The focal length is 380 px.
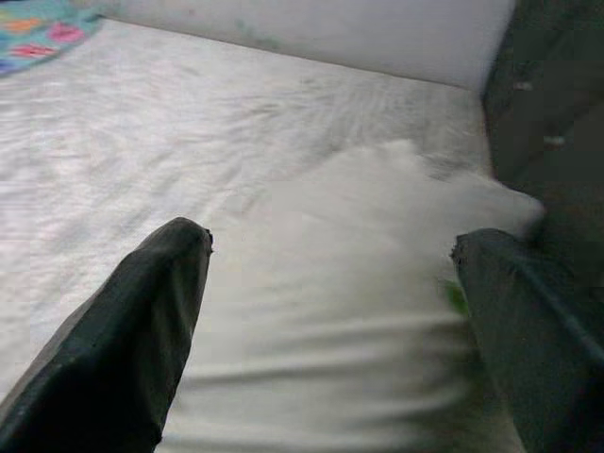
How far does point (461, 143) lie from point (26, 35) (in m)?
1.35

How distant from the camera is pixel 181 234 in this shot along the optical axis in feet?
0.30

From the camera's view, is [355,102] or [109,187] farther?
[355,102]

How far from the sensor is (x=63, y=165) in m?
0.72

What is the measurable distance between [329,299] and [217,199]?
409mm

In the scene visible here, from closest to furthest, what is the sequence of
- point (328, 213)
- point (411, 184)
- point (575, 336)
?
1. point (575, 336)
2. point (328, 213)
3. point (411, 184)

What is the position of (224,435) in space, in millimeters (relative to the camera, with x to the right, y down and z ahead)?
(-54, 147, 267)

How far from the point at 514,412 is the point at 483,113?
3.680 ft

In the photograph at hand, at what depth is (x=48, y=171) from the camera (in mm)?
705

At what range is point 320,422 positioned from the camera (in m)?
0.27

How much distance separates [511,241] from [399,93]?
111.7 cm

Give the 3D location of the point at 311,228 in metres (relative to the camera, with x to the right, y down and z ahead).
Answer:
(0.010, 0.005, 0.401)

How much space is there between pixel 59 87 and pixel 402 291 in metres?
1.02

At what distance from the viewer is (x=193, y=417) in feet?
0.90

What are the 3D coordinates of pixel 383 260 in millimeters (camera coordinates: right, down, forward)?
(78, 35, 369)

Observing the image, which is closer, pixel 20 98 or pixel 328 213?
pixel 328 213

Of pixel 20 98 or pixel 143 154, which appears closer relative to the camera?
pixel 143 154

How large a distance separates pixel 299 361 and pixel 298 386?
0.02m

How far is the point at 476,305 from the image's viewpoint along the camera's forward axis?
9.5 cm

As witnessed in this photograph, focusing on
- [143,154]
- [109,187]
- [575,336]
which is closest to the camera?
[575,336]

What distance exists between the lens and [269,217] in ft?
1.42

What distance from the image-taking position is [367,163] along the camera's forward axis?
559mm

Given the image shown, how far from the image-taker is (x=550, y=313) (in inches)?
2.60
